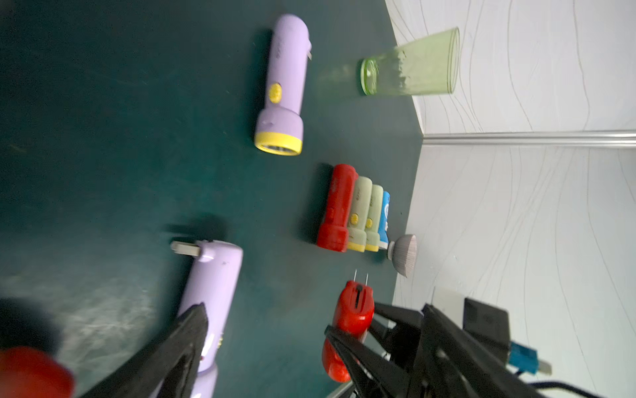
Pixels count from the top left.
Of pixel [196, 158] and pixel [318, 186], the one sitting further away is pixel [318, 186].
Pixel [124, 298] sits 15.3 centimetres from the camera.
The distance of pixel [271, 125] from pixel [318, 186] is about 14.0 centimetres.
Of the two, pixel [114, 40] and pixel [247, 324], the one nearest the camera is pixel [114, 40].
Pixel [429, 149] lies at roughly 87.2 centimetres from the camera.
The distance between the camera and pixel [271, 125] comes out to 20.0 centimetres.
